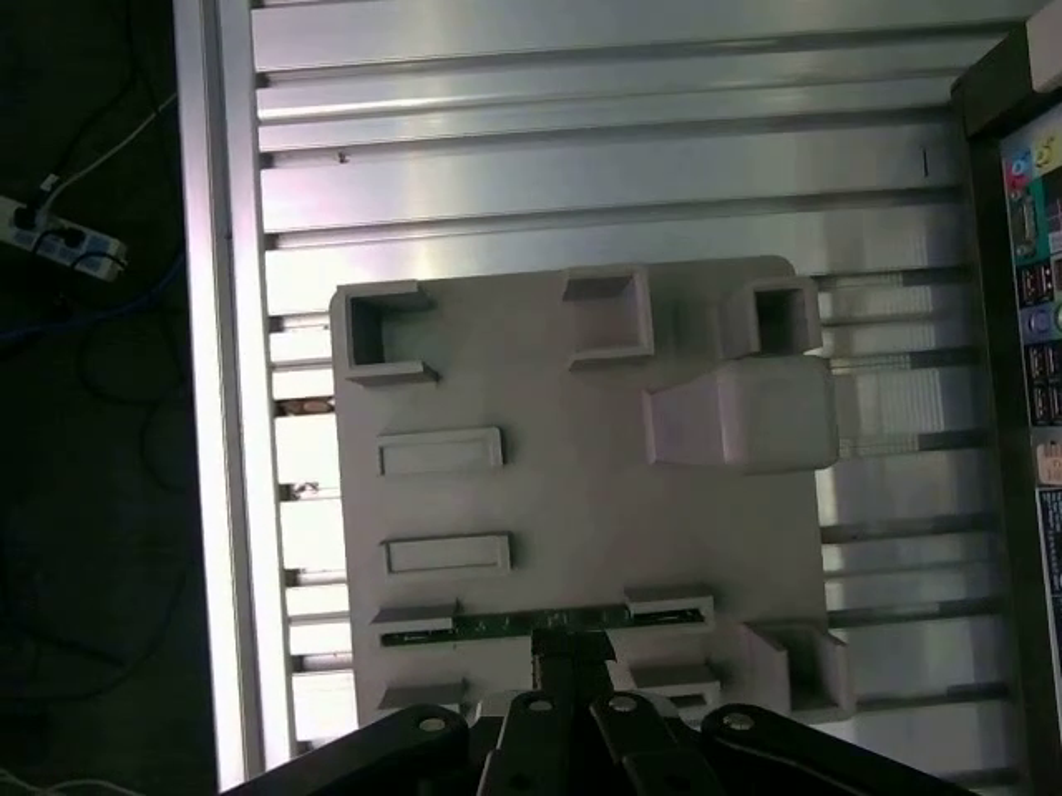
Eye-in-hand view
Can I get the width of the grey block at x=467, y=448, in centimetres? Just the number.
1.8

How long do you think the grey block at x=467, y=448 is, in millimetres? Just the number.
55

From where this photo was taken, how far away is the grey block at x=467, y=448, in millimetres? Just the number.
292

